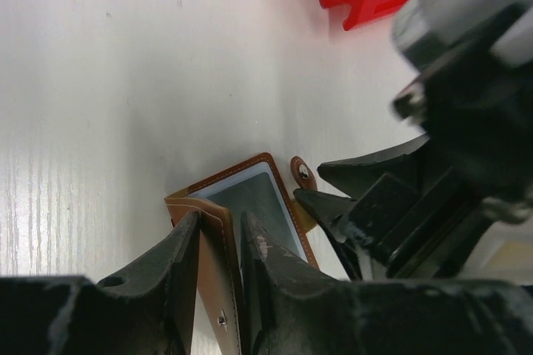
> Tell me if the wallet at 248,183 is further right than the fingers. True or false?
true
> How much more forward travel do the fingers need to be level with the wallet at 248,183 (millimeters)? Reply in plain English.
The forward distance from the fingertips along the gripper's pointing direction to the wallet at 248,183 is 46 mm.
